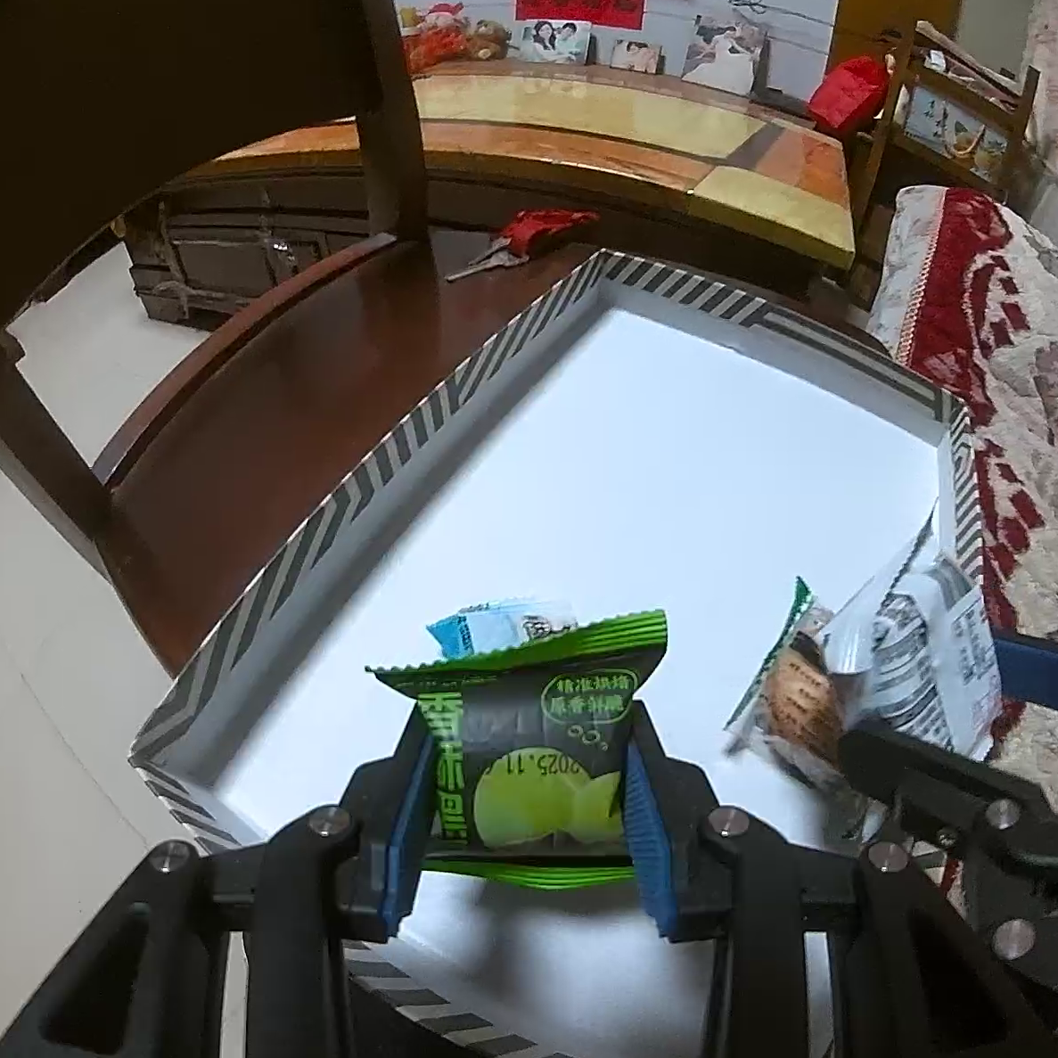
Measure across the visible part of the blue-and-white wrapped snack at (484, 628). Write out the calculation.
Physical size ≈ 4.2 cm
Endpoints: (435, 639), (571, 610)
Size in the image = √((571 − 435)² + (639 − 610)²) = 139 px
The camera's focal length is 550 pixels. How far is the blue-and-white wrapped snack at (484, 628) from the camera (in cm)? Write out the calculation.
Distance = focal length × physical size ÷ size in the image = 550 × 4.2 ÷ 139 = 16.6 cm
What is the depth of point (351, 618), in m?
0.188
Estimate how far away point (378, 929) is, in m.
0.063
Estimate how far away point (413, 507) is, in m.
0.210
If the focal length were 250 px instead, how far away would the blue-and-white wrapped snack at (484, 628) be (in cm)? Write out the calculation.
Distance = focal length × physical size ÷ size in the image = 250 × 4.2 ÷ 139 = 7.6 cm
